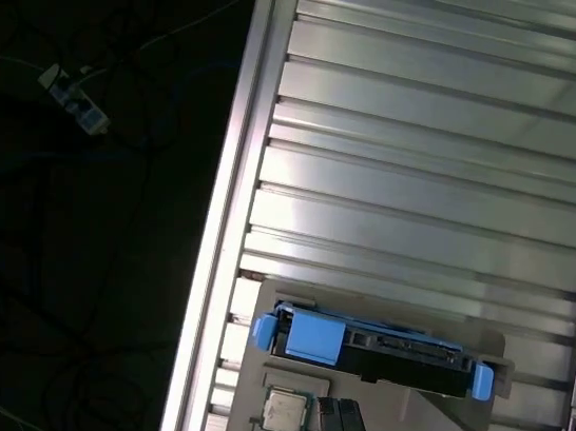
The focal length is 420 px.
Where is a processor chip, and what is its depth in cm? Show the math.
Pixel: (284, 413)
Edge pixels: (263, 408), (305, 416)
Apparent size = sqrt((305 - 263)^2 + (416 - 408)^2) = 43 px
Real size: about 3.4 cm
Distance from the camera = focal length * real size / apparent size = 420 * 3.4 / 43 = 33.2 cm
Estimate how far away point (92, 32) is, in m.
1.17
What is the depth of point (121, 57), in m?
1.17
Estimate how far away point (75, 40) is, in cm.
117.0
